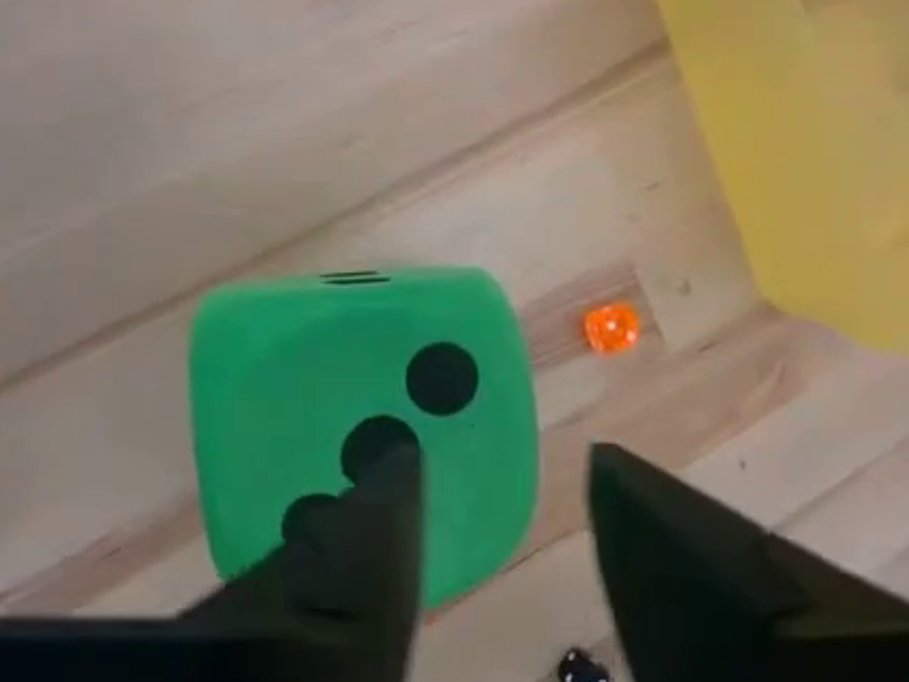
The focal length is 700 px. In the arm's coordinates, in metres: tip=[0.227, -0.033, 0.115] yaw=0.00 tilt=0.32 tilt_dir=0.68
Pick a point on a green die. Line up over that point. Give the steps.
Green die: pixel (347, 360)
Where the gripper would land: (439, 401)
Gap right in the picture ≈ -0.020 m
Gap up in the picture ≈ 0.009 m
Picture right, in the arm's axes = (cos(yaw), sin(yaw)) = (cos(0.00), sin(0.00)) = (1.000, 0.000)
Picture up, in the arm's axes = (-sin(yaw), cos(yaw)) = (0.000, 1.000)
Move = gap right × picture right + gap up × picture up = -0.020 × (1.000, 0.000) + 0.009 × (0.000, 1.000) = (-0.020, 0.009) m
Target = tip + move = (0.227, -0.033) + (-0.020, 0.009) = (0.207, -0.024) m
Length of the move = √((-0.020)² + 0.009²) = 0.022 m
Lined up before moving (within 0.02 m)? 0.022 ≥ 0.02, so no
